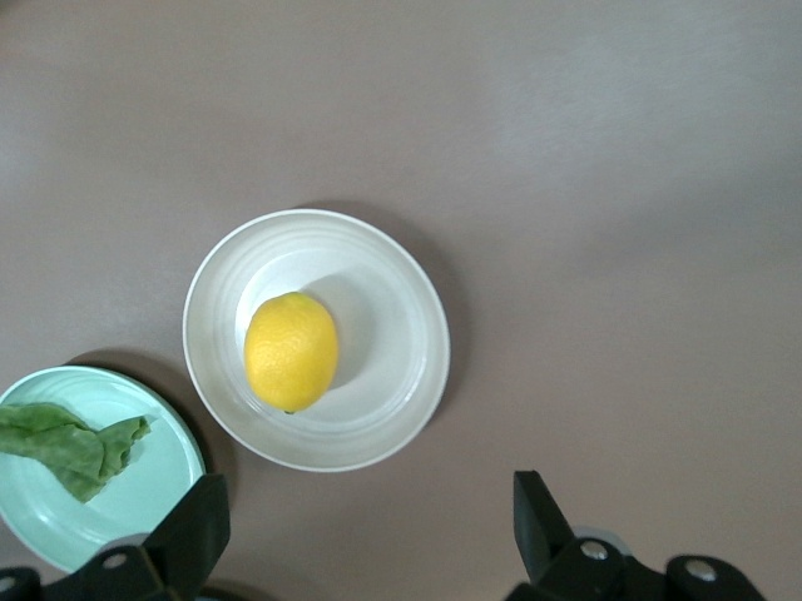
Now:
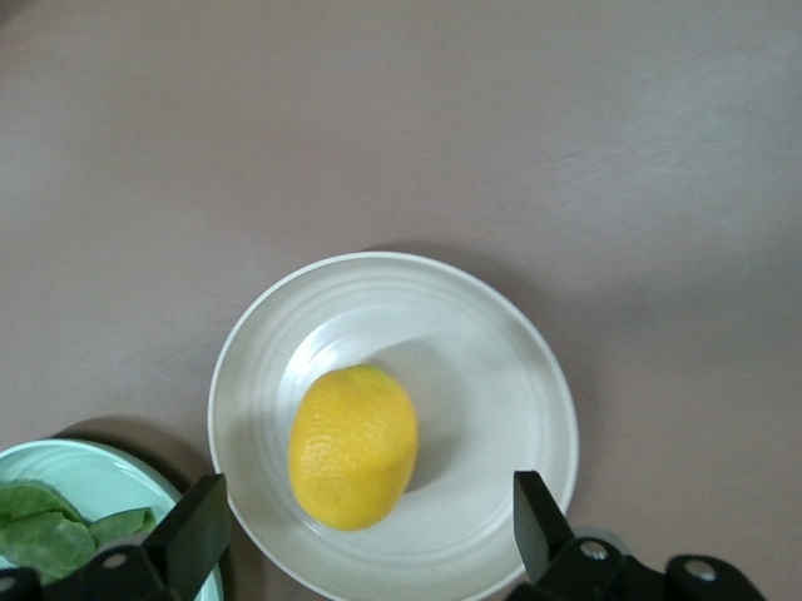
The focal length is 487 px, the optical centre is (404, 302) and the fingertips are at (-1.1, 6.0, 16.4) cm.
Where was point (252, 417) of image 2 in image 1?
[217, 340]
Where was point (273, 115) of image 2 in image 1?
[217, 105]
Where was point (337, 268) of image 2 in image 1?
[273, 223]
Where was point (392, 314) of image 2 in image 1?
[316, 256]
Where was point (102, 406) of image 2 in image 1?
[97, 340]
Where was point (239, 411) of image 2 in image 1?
[207, 336]
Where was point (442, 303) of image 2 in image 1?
[352, 246]
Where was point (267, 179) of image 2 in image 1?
[215, 156]
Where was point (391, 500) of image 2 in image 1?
[320, 389]
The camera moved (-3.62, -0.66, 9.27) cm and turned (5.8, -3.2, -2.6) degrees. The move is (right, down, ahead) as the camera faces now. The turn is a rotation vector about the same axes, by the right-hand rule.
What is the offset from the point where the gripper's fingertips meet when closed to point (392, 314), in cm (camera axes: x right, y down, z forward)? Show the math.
Match in image 1: (316, 256)
Lens distortion: small
Corrected for the turn = (316, 256) rotated by (-5.8, 3.2, 2.6) degrees = (345, 302)
Disparity in x = 345 − 392 = -47 px
Pixels from centre = 345 − 404 = -59 px
Depth = (focal length × move right − pixels from centre × move ahead) ÷ disparity = (487 × (-3.62) − (-59) × 9.27) ÷ (-47) = (-1762.94 − (-546.93)) ÷ (-47) = -1216.01 ÷ (-47) = 25.9 cm
Right of the camera = (x − centre x) × depth ÷ focal length = (392 − 404) × 25.9 ÷ 487 = -0.6 cm
Down from the camera = (y − centre y) × depth ÷ focal length = (314 − 302) × 25.9 ÷ 487 = 0.6 cm
Offset = (right, down, depth) − fingertips = (-0.6, 0.6, 25.9) − (-1.1, 6.0, 16.4) = (0.5, -5.4, 9.5) cm
Between the fingers? no
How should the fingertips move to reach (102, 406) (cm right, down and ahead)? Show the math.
Match in image 1: (97, 340)
Lens distortion: small
Corrected for the turn = (97, 340) rotated by (-5.8, 3.2, 2.6) degrees = (128, 375)
Disparity in y = 375 − 406 = -31 px
Pixels from centre = 375 − 302 = 73 px
Depth = (focal length × move down − pixels from centre × move ahead) ÷ disparity = (487 × (-0.66) − 73 × 9.27) ÷ (-31) = (-321.42 − 676.71) ÷ (-31) = -998.13 ÷ (-31) = 32.2 cm
Right of the camera ≈ -20.2 cm
Down from the camera ≈ 7.0 cm
Offset = (right, down, depth) − fingertips = (-20.2, 7.0, 32.2) − (-1.1, 6.0, 16.4) = (-19.1, 1.0, 15.8) cm
Between the fingers? no
